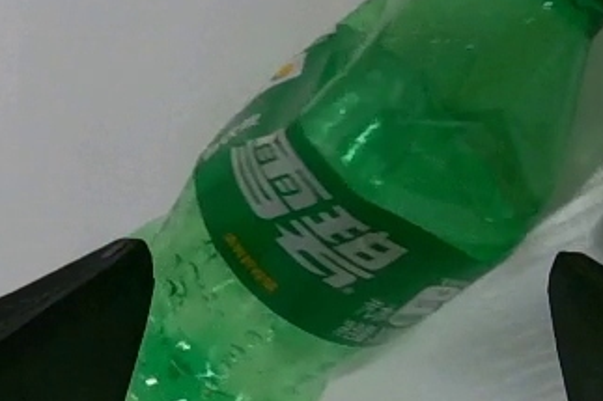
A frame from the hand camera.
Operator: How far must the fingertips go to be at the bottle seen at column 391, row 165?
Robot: It measures 1.2in.
